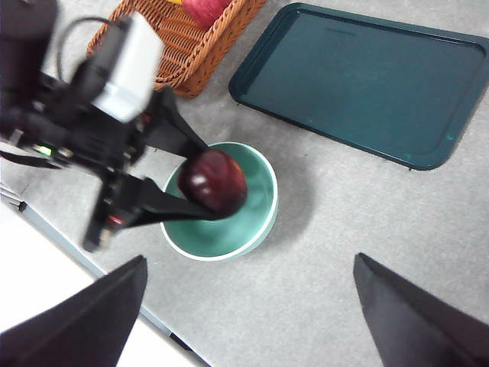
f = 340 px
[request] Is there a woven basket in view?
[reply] Yes, a brown woven basket is partly visible at the top left.
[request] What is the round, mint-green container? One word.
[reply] Bowl
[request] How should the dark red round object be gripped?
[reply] Gently, around its sides.
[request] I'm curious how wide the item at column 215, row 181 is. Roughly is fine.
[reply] About 6cm across.
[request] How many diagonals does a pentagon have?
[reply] A pentagon has five diagonals.
